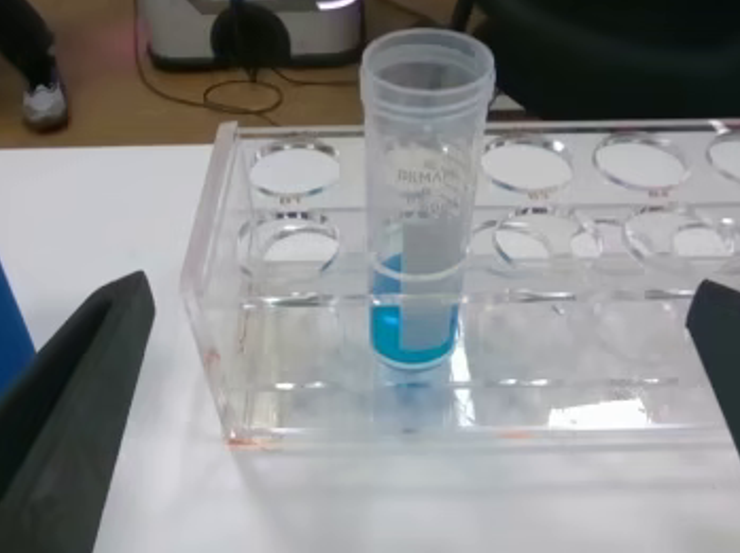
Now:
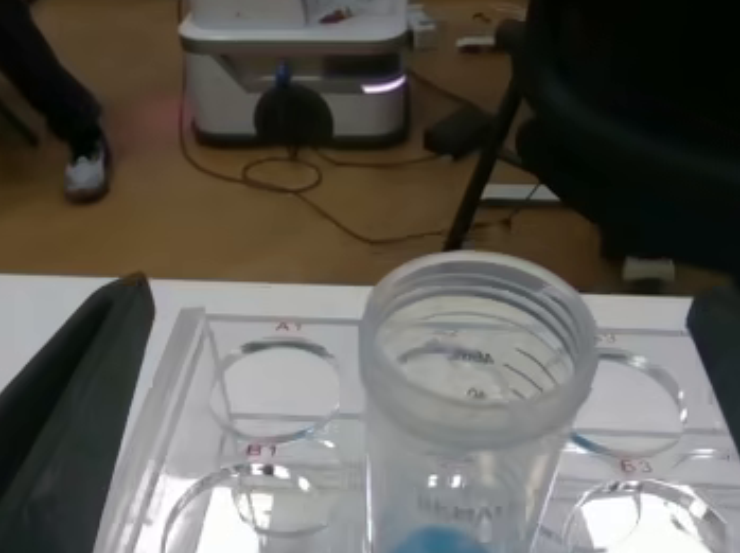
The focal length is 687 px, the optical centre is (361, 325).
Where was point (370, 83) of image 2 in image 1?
[324, 0]
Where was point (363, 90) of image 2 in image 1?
[318, 6]
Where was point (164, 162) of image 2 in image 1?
[123, 88]
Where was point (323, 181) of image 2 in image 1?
[284, 101]
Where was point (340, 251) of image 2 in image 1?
hidden
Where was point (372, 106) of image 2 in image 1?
[327, 24]
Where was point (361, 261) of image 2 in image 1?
hidden
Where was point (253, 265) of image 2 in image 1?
hidden
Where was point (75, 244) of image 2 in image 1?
hidden
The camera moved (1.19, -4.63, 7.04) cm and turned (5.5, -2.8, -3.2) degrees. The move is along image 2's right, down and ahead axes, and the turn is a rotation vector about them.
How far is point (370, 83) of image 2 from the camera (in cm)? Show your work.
In image 1: (324, 0)
Lens distortion: small
Without the rotation = (324, 0) rotated by (-5.5, 2.8, 3.2) degrees = (374, 77)
Shift in y = 77 − 83 = -6 px, too small to triangulate
Estimated depth ≈ 171.7 cm
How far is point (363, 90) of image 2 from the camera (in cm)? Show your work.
In image 1: (318, 6)
Lens distortion: small
Without the rotation = (318, 6) rotated by (-5.5, 2.8, 3.2) degrees = (368, 82)
Shift in y = 82 − 90 = -8 px, too small to triangulate
Estimated depth ≈ 172.4 cm
